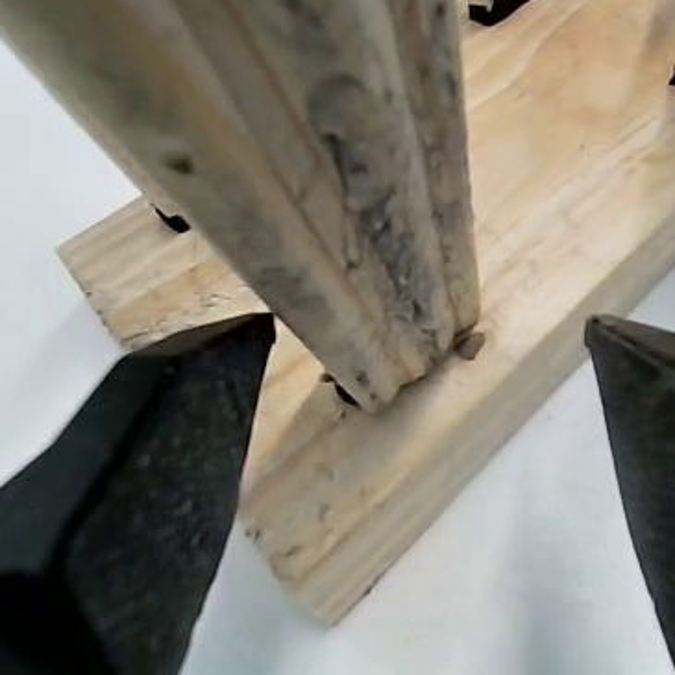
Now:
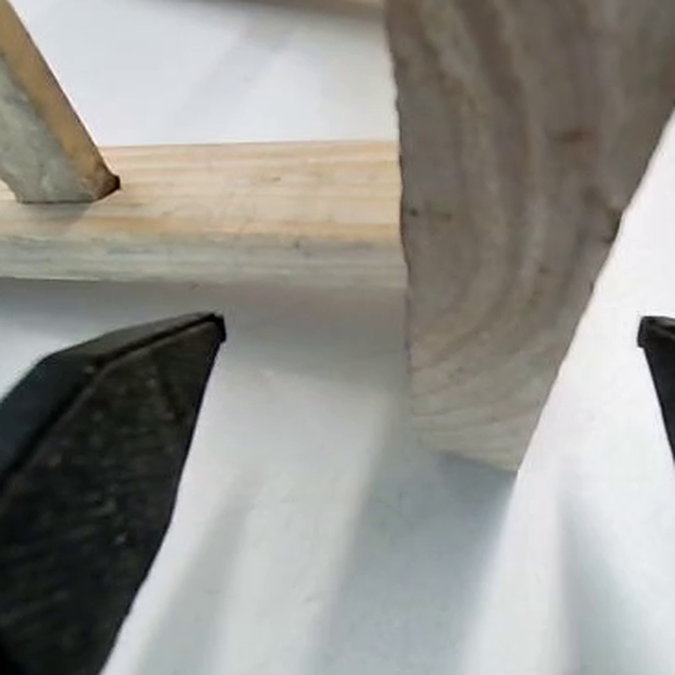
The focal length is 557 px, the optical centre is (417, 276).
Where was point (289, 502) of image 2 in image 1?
out of view
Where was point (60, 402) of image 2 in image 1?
on the gripper
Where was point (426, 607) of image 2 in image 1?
out of view
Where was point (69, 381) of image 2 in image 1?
on the gripper
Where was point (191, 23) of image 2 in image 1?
hidden
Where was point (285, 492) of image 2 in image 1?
out of view
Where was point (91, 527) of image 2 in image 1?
on the gripper
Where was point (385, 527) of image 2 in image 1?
out of view
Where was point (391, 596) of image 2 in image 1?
out of view
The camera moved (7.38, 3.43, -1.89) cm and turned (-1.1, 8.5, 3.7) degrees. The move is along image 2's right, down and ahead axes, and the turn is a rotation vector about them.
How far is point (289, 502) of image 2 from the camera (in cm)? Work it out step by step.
Match in image 1: out of view, so can't triangulate
Depth ≈ 12.5 cm
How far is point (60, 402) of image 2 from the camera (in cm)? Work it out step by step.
Match in image 1: it moves with the camera, so can't triangulate
Depth ≈ 6.1 cm
